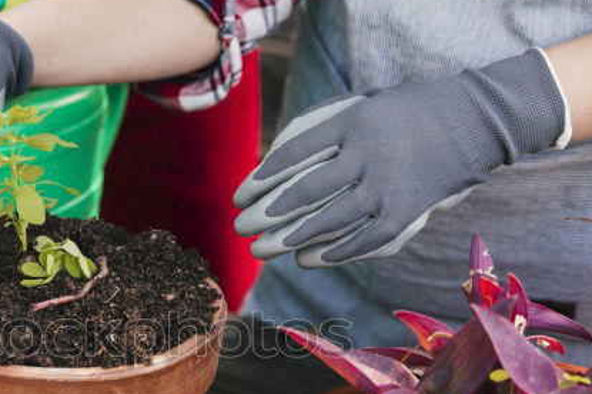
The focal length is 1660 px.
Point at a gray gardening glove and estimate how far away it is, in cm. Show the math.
Position in the image: (394, 160)
Endpoints: (237, 229), (557, 86)
Size in pixels = √((557 - 237)² + (229 - 86)²) = 350 px
Physical size ≈ 22.2 cm
Depth = focal length × physical size / size in pixels = 1660 × 22.2 / 350 = 105.3 cm
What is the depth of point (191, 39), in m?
1.184
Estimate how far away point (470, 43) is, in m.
1.145
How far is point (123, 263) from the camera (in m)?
1.022
